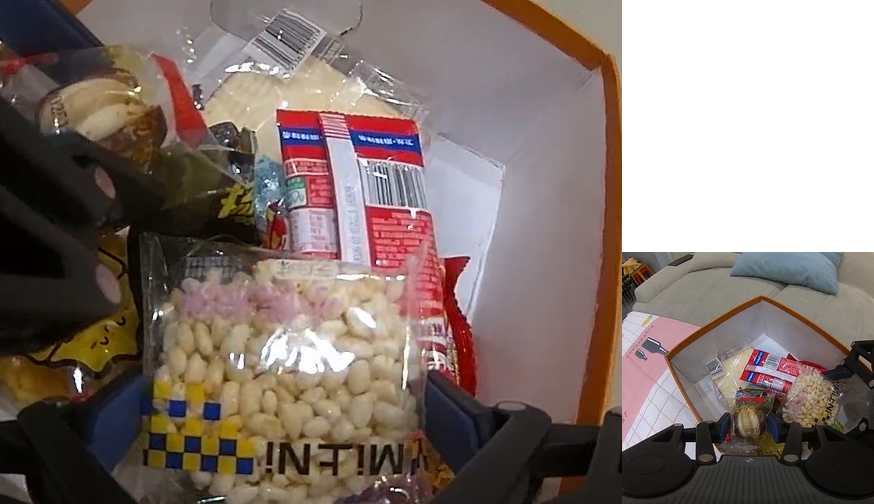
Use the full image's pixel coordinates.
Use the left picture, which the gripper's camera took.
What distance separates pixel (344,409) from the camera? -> Around 4.8 inches
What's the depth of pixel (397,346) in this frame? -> Around 5.1 inches
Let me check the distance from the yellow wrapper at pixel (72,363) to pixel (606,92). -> Around 9.9 inches
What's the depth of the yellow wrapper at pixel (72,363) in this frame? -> Around 6.7 inches
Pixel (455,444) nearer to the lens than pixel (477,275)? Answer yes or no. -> Yes
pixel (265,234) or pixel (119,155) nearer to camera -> Pixel (119,155)
